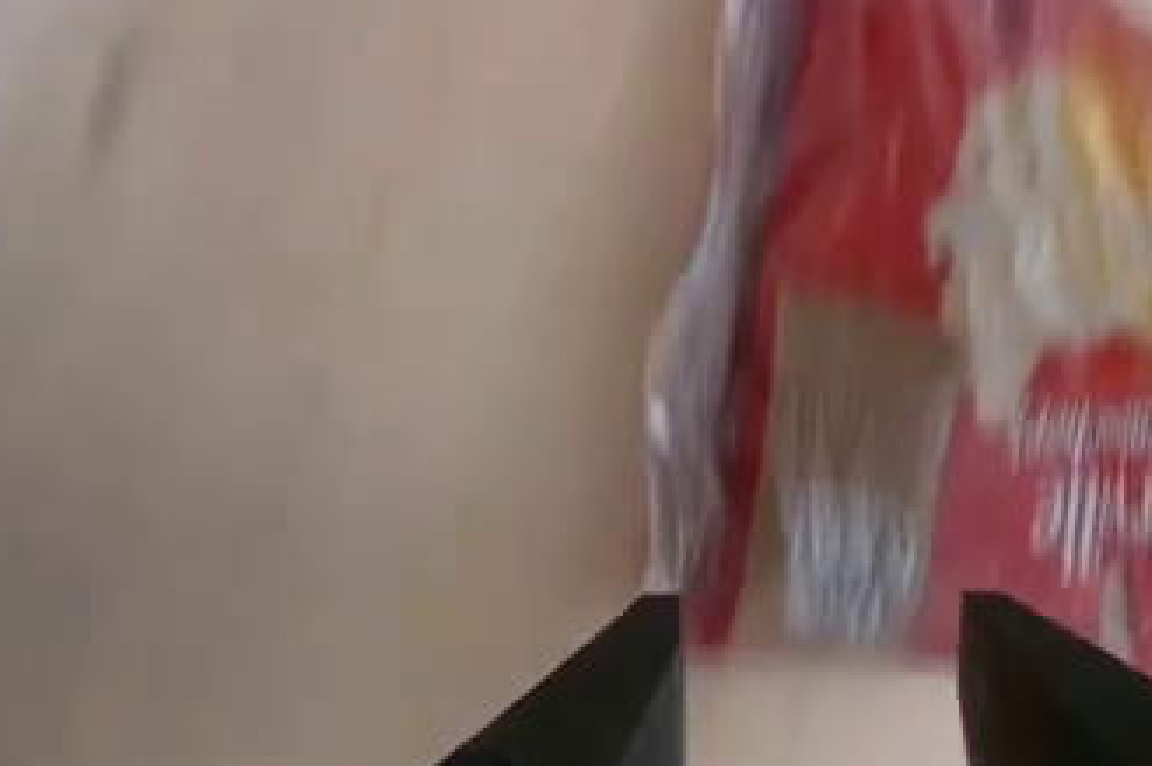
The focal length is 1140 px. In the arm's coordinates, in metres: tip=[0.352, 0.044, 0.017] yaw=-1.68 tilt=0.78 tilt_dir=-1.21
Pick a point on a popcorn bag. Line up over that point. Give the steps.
Popcorn bag: at (996, 351)
Going straight down, the gripper lands at: (641, 593)
Error right in the picture: about 0.052 m
Error up in the picture: about 0.029 m
Picture right, in the arm's axes = (cos(yaw), sin(yaw)) = (cos(-1.68), sin(-1.68)) = (-0.109, -0.994)
Picture up, in the arm's axes = (-sin(yaw), cos(yaw)) = (0.994, -0.109)
Move = error right * picture right + error up * picture up = 0.052 * (-0.109, -0.994) + 0.029 * (0.994, -0.109) = (0.023, -0.055) m
Goal = tip + move = (0.352, 0.044) + (0.023, -0.055) = (0.375, -0.011) m
Distance to move = sqrt(0.023^2 + (-0.055)^2) = 0.060 m
Lined up before the move (within 0.02 m)? 0.060 >= 0.02, so no
